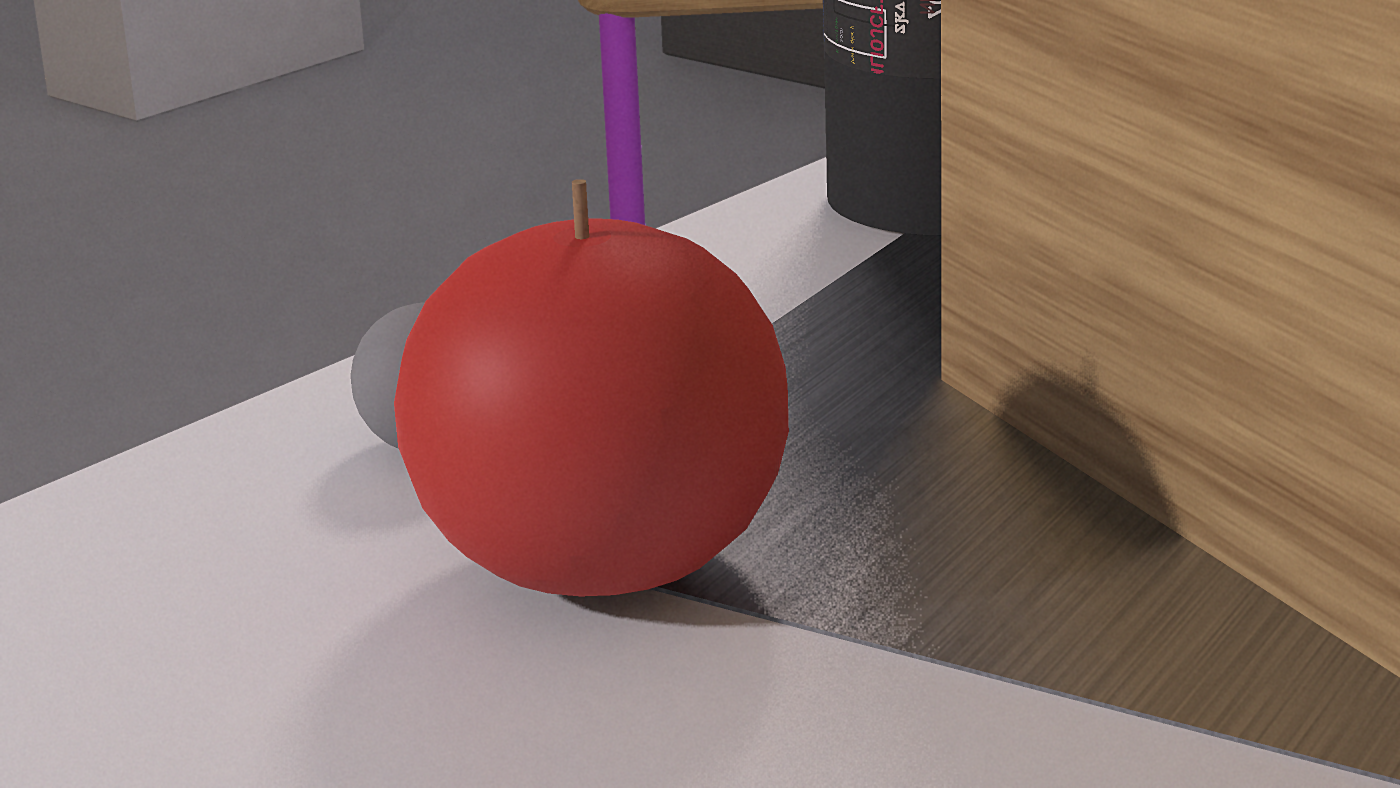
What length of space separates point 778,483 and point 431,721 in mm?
104

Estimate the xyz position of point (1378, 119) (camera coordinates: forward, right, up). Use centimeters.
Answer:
(39.7, 10.6, 4.3)

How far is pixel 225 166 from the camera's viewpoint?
3043mm

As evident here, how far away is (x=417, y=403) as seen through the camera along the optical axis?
43.8cm

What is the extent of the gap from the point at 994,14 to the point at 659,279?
0.335 feet

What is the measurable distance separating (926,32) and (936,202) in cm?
4.3

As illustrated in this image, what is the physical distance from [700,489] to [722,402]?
1.5 cm

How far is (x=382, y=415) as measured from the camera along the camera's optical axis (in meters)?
0.51

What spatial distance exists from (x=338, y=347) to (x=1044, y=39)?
207.4cm

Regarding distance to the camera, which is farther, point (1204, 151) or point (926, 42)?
point (926, 42)

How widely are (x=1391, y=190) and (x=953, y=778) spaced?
0.378 ft

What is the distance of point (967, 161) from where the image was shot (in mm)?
513

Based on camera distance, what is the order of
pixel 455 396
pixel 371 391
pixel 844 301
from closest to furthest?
pixel 455 396
pixel 371 391
pixel 844 301

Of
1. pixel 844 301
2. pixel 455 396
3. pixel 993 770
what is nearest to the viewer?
pixel 993 770

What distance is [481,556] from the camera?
0.44 meters

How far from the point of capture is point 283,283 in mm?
2677

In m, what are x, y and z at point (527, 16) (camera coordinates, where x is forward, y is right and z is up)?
(3.611, -0.246, 0.538)

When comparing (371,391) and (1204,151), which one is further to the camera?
(371,391)

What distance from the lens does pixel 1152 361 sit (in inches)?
18.44

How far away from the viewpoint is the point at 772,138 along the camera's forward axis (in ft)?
10.04

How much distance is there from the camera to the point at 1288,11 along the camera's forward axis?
1.349 ft

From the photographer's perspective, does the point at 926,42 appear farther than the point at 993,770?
Yes

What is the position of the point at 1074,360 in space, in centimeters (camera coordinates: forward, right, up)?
(49.3, 7.3, 0.7)
